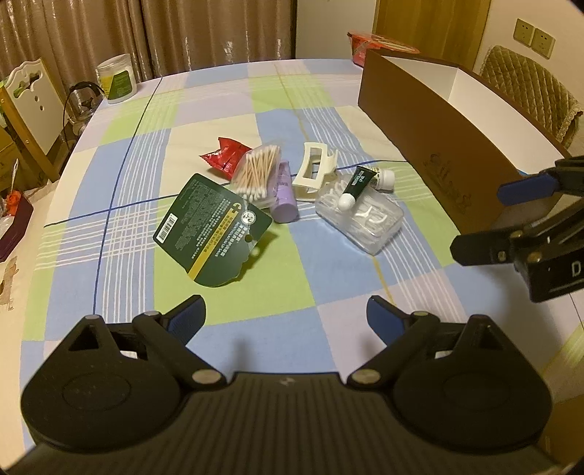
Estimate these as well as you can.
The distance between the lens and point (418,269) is 25 cm.
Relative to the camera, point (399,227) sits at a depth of 28 cm.
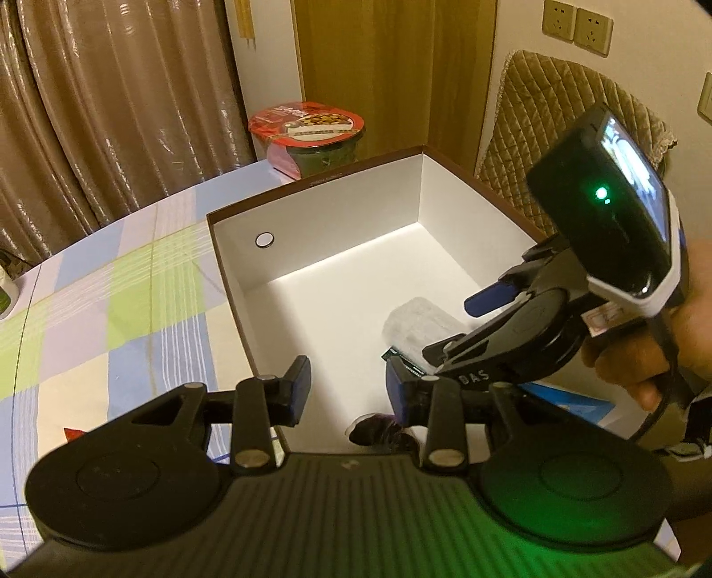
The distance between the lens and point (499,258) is 30 cm.
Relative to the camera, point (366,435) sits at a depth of 23 cm.
